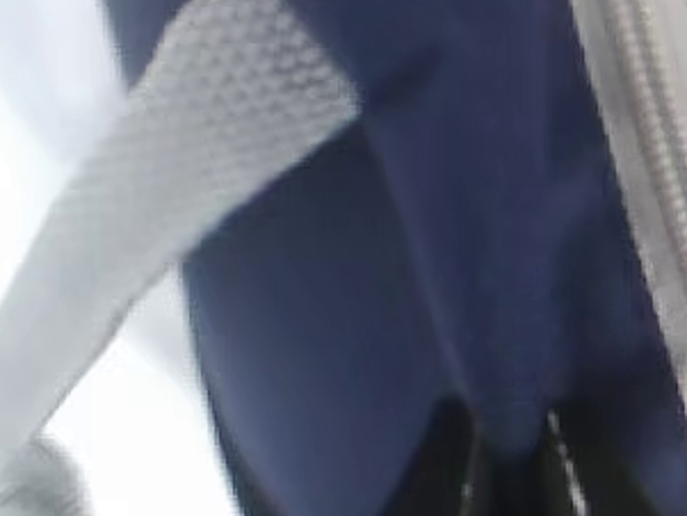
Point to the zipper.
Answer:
(667, 156)

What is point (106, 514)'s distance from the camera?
323 mm

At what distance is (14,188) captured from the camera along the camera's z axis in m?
0.318

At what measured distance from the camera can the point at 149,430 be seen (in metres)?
0.325

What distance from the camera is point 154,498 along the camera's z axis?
0.325m
